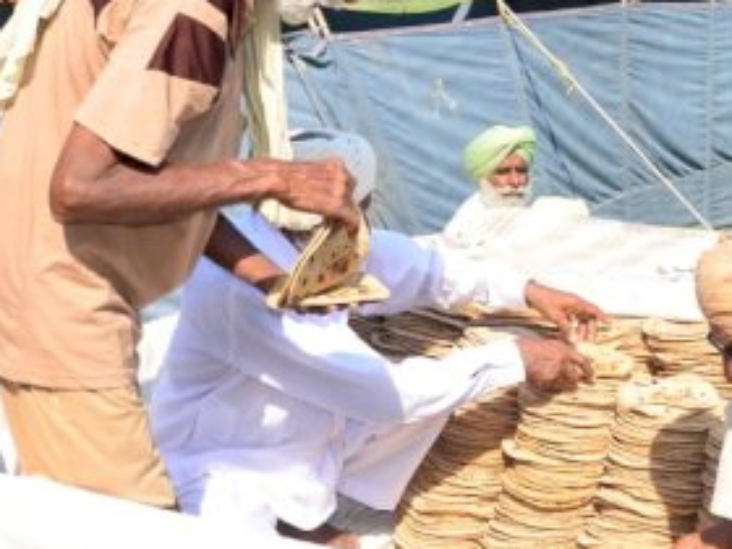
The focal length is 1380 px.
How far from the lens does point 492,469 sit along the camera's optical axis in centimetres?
354

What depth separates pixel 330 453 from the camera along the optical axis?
3.31m

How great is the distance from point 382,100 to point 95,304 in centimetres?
517

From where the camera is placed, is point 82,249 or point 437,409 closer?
point 82,249

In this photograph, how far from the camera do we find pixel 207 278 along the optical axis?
10.00ft

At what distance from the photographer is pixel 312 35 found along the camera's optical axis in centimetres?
716

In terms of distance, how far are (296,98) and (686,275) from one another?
3.56m

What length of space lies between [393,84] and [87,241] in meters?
5.31

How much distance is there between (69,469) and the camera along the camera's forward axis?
8.18ft

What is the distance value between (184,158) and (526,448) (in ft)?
4.71

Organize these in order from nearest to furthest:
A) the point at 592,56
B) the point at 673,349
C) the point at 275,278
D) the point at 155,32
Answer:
the point at 155,32 < the point at 275,278 < the point at 673,349 < the point at 592,56

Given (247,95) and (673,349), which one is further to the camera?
(673,349)

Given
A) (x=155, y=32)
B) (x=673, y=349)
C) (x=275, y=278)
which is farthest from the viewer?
(x=673, y=349)

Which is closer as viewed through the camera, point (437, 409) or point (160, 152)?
point (160, 152)

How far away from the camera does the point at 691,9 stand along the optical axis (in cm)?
1052

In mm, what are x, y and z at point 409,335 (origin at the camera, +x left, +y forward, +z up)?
(-116, 3644, -160)

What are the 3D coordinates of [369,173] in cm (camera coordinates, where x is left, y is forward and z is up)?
(-1, 338, 24)

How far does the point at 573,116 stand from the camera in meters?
9.19

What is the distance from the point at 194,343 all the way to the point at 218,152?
32.3 inches

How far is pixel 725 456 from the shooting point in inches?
101

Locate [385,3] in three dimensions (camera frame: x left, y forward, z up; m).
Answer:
(-0.66, 43.80, 8.53)

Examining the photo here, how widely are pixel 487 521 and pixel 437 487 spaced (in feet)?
0.51

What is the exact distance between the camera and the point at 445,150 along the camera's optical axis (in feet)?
25.8
